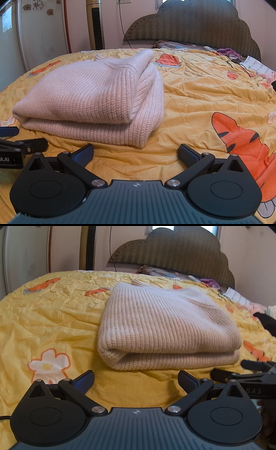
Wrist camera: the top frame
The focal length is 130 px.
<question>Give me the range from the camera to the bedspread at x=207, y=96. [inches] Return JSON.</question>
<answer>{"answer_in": 8.9}</answer>
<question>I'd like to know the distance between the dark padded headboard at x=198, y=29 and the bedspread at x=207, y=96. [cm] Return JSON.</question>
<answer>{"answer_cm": 142.9}</answer>
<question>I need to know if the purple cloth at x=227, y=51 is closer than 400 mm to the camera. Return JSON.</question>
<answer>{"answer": false}</answer>
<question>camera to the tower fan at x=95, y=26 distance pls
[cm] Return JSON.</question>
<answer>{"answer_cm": 84.4}</answer>
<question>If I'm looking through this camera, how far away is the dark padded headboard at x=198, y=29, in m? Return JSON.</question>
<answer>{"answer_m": 1.110}</answer>
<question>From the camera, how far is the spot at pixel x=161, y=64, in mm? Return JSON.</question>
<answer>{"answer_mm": 396}</answer>
